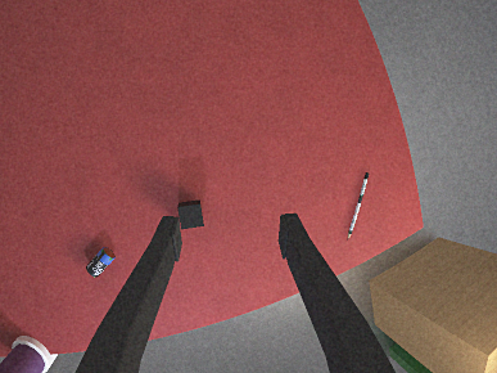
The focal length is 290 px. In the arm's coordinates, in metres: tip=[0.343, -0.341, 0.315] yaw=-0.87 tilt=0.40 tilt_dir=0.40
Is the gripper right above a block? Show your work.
Block: at (190, 214)
Spot straight below the gripper: (205, 184)
Error right in the image ≈ -0.026 m
Error up in the image ≈ -0.038 m
Image right, in the arm's axes = (cos(yaw), sin(yaw)) = (cos(-0.87), sin(-0.87)) = (0.645, -0.764)
Image up, in the arm's axes = (-sin(yaw), cos(yaw)) = (0.764, 0.645)
Move = error right · image right + error up · image up = -0.026 · (0.645, -0.764) + (-0.038) · (0.764, 0.645) = (-0.046, -0.005) m
Target = tip + move = (0.343, -0.341) + (-0.046, -0.005) = (0.297, -0.346) m
Length of the move = √((-0.046)² + (-0.005)²) = 0.046 m
Lined up (within 0.02 m)? 0.046 ≥ 0.02, so no
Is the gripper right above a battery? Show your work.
Battery: at (100, 261)
Spot straight below the gripper: (205, 184)
Error right in the image ≈ -0.174 m
Error up in the image ≈ -0.118 m
Image right, in the arm's axes = (cos(yaw), sin(yaw)) = (cos(-0.87), sin(-0.87)) = (0.645, -0.764)
Image up, in the arm's axes = (-sin(yaw), cos(yaw)) = (0.764, 0.645)
Move = error right · image right + error up · image up = -0.174 · (0.645, -0.764) + (-0.118) · (0.764, 0.645) = (-0.202, 0.057) m
Target = tip + move = (0.343, -0.341) + (-0.202, 0.057) = (0.141, -0.284) m
Length of the move = √((-0.202)² + 0.057²) = 0.210 m
Lined up (within 0.02 m)? 0.210 ≥ 0.02, so no
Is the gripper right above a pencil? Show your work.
Pencil: at (358, 205)
Spot straight below the gripper: (205, 184)
Error right in the image ≈ 0.271 m
Error up in the image ≈ -0.052 m
Image right, in the arm's axes = (cos(yaw), sin(yaw)) = (cos(-0.87), sin(-0.87)) = (0.645, -0.764)
Image up, in the arm's axes = (-sin(yaw), cos(yaw)) = (0.764, 0.645)
Move = error right · image right + error up · image up = 0.271 · (0.645, -0.764) + (-0.052) · (0.764, 0.645) = (0.135, -0.241) m
Target = tip + move = (0.343, -0.341) + (0.135, -0.241) = (0.478, -0.582) m
Length of the move = √(0.135² + (-0.241)²) = 0.276 m
Lined up (within 0.02 m)? 0.276 ≥ 0.02, so no
